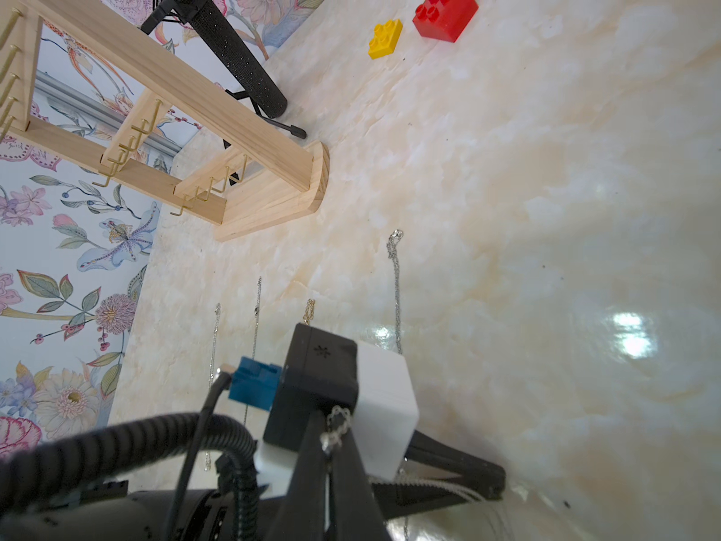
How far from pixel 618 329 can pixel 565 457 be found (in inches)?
2.68

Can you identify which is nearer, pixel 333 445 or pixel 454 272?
pixel 333 445

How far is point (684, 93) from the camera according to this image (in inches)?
7.05

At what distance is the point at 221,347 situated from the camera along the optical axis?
0.40 meters

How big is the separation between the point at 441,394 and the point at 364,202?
0.17m

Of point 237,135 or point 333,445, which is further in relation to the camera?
point 237,135

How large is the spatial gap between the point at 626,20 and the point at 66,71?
0.95 metres

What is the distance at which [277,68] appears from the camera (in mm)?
496

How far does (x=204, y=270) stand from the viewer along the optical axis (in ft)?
1.61

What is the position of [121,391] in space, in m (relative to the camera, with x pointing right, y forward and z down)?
(-0.514, 0.603, 0.241)

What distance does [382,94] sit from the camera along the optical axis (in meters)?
0.32

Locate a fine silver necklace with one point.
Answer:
(336,418)

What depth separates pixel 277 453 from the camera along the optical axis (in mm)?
92

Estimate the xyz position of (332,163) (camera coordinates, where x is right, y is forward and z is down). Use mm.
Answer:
(-34, 346, -116)

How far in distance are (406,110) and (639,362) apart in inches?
9.66

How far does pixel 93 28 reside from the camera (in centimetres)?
18.1

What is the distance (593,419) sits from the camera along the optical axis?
0.17 meters
